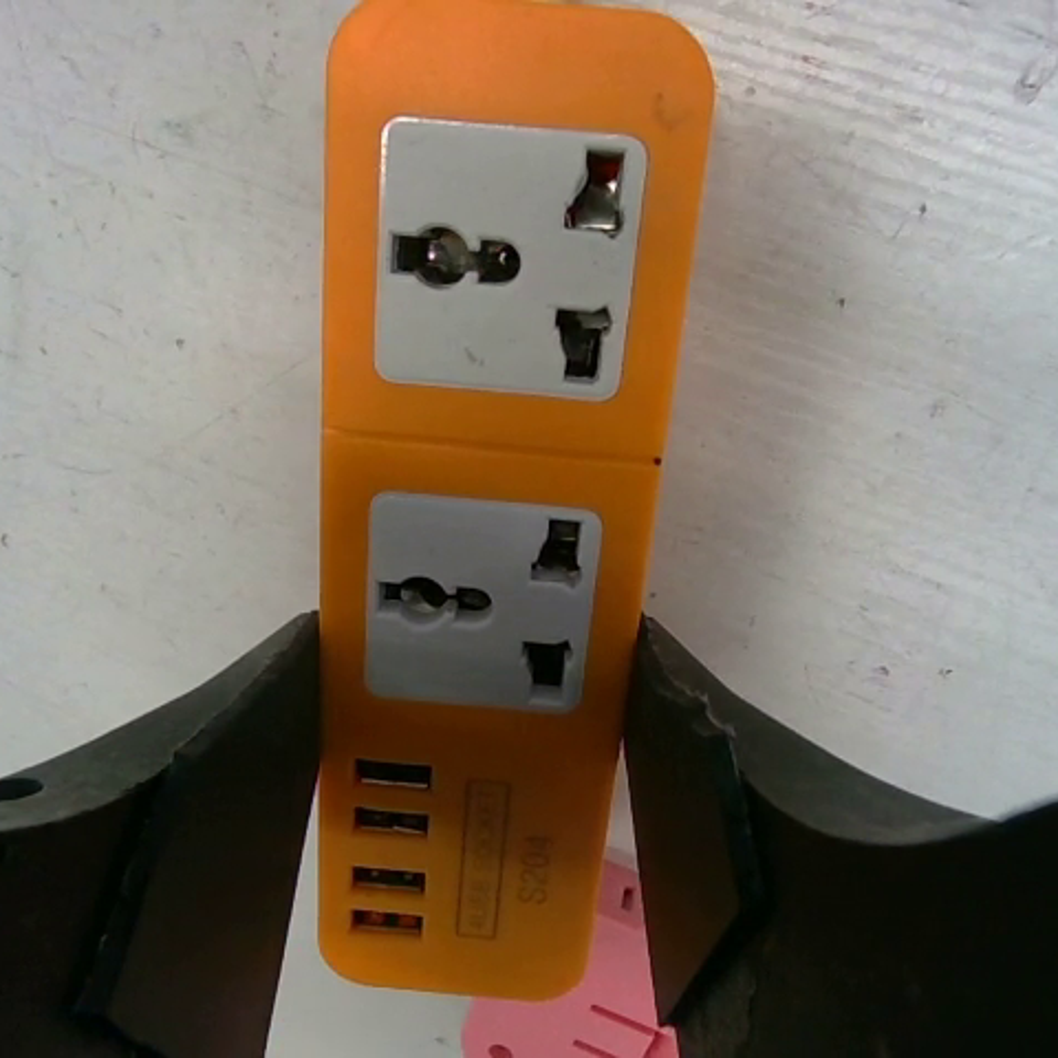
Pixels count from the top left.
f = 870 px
(1) Would a stick that only spans the distance from the camera to the power strip near column 521, row 142 be long enough to touch the pink plug adapter near column 605, row 1019 from the camera?
Solution: No
(2) A rope from the camera is just long enough to reach the power strip near column 521, row 142. Would it reach the pink plug adapter near column 605, row 1019 too?
Solution: No
